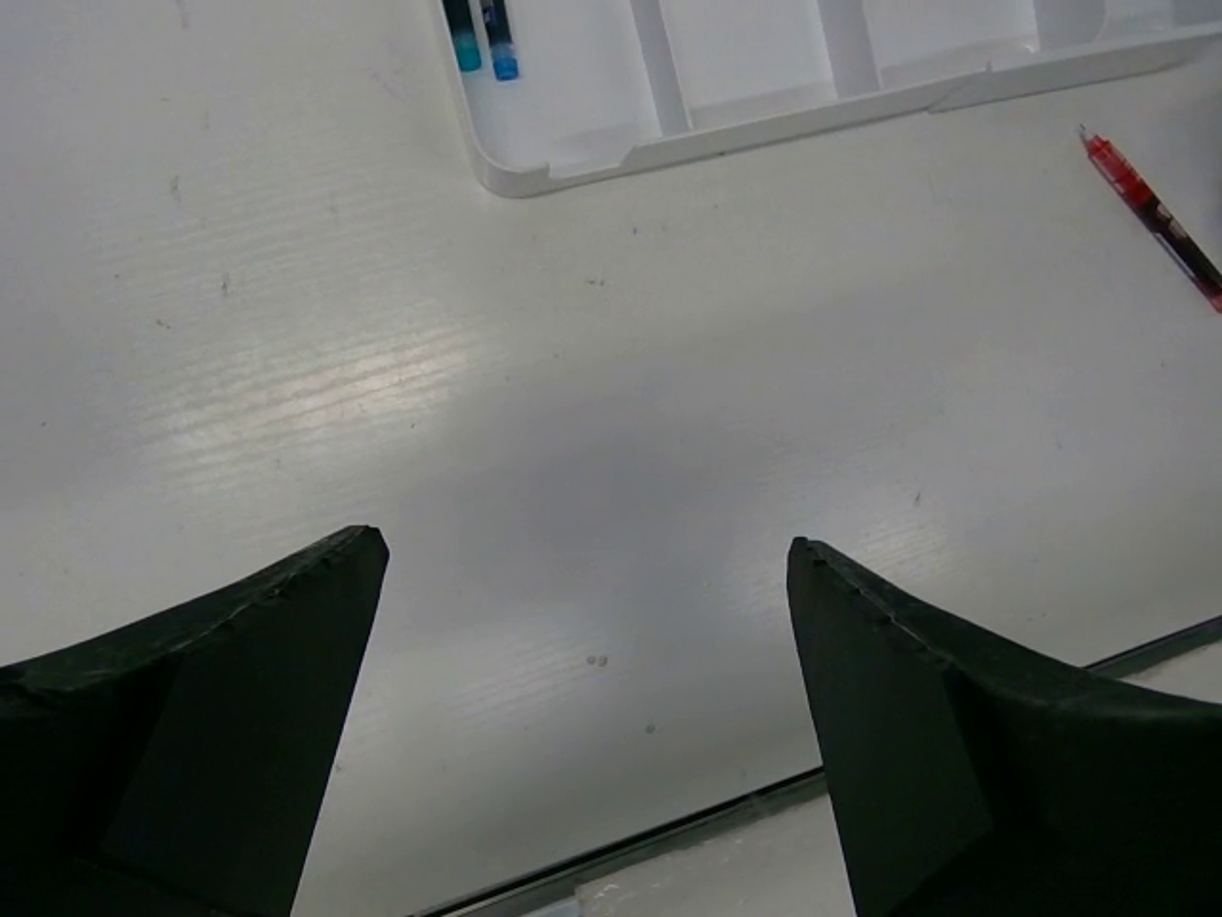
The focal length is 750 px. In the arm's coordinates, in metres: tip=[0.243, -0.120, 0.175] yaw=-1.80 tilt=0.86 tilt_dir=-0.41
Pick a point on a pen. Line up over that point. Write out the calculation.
Pen: at (1114, 167)
Going straight down, the gripper lands at: (517, 488)
Gap right in the picture ≈ 0.275 m
Gap up in the picture ≈ 0.149 m
Picture right, in the arm's axes = (cos(yaw), sin(yaw)) = (cos(-1.80), sin(-1.80)) = (-0.227, -0.974)
Picture up, in the arm's axes = (-sin(yaw), cos(yaw)) = (0.974, -0.227)
Move = gap right × picture right + gap up × picture up = 0.275 × (-0.227, -0.974) + 0.149 × (0.974, -0.227) = (0.083, -0.302) m
New position = tip + move = (0.243, -0.120) + (0.083, -0.302) = (0.326, -0.422) m
Distance to move = √(0.083² + (-0.302)²) = 0.313 m
Lined up before moving (within 0.02 m)? 0.313 ≥ 0.02, so no
